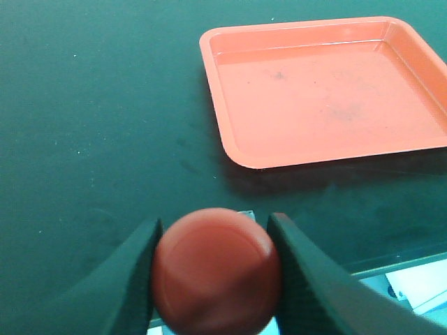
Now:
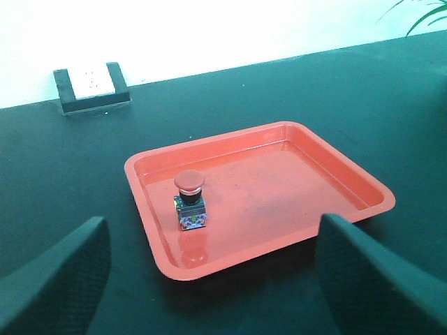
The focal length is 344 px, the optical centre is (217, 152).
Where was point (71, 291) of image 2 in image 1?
on the gripper
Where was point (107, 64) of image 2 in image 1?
out of view
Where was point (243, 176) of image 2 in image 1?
[324, 73]
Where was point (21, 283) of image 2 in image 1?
on the gripper
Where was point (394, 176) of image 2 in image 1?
out of view
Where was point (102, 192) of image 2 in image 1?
[174, 64]
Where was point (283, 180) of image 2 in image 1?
[369, 86]
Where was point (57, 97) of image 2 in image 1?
out of view
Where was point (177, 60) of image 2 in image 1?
out of view
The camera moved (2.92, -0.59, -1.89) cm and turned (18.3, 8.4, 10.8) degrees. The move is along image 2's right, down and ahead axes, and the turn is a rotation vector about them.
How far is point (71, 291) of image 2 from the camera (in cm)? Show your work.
Match in image 1: it moves with the camera, so can't triangulate
Depth ≈ 8.0 cm
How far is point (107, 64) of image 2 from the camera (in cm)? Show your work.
Match in image 1: out of view, so can't triangulate
Depth ≈ 82.3 cm
